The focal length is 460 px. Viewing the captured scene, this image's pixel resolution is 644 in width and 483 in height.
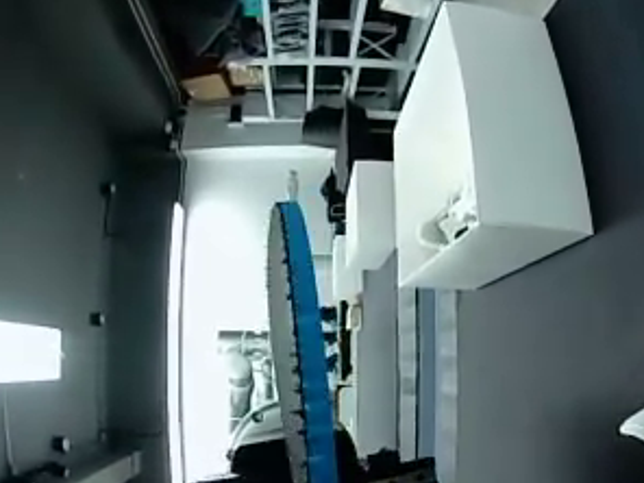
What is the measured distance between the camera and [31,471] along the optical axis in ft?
9.458

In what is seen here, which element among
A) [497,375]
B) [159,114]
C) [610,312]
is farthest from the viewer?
[159,114]

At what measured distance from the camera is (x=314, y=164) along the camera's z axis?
5055mm

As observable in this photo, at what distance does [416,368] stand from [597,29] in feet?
3.358

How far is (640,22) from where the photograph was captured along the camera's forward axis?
0.328 meters

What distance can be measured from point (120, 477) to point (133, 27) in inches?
175.04

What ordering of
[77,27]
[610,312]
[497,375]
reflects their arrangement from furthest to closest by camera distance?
[77,27] → [497,375] → [610,312]

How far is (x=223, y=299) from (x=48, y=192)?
2.164 meters

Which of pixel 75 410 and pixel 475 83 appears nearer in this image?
pixel 475 83

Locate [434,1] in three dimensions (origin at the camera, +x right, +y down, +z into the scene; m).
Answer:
(0.806, -1.870, 3.061)

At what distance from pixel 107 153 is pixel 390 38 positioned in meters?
3.195

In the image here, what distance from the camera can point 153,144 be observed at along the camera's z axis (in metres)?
5.080

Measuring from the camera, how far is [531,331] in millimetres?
562

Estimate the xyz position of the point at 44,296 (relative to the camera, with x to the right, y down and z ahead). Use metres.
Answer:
(-2.429, 0.358, 3.468)

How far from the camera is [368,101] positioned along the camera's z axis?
489.7cm

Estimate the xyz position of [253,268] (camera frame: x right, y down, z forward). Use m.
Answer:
(-0.728, 0.279, 4.841)

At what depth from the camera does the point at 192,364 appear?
4675 millimetres

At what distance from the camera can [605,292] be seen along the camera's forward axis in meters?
0.402

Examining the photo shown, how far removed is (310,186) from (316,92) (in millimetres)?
1108

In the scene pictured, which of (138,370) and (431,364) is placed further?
(138,370)

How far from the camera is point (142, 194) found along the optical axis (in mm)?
4941

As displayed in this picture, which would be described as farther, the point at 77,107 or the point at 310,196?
the point at 310,196

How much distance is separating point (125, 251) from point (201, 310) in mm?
1112
